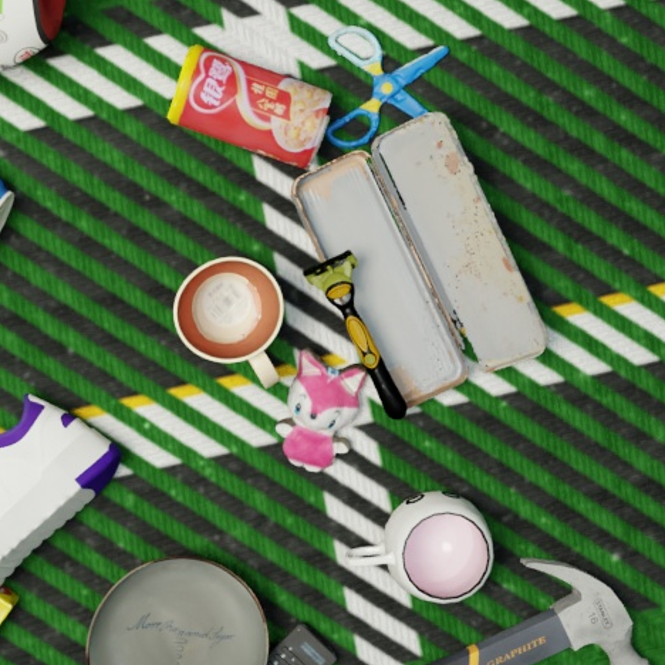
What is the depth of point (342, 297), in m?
1.050
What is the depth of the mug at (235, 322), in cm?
104.9
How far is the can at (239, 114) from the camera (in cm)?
106.2
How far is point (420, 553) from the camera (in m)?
1.033
